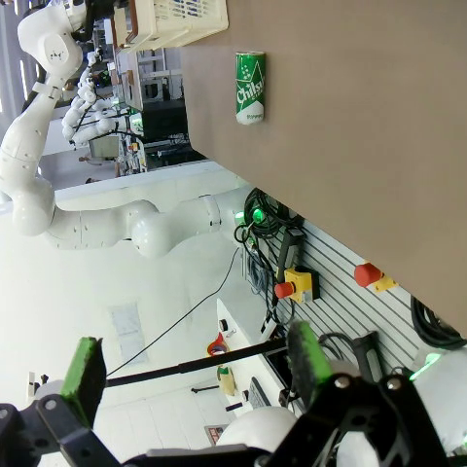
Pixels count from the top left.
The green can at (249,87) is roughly 5.1 cm across.
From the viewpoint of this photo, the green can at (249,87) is 57.5 cm away.
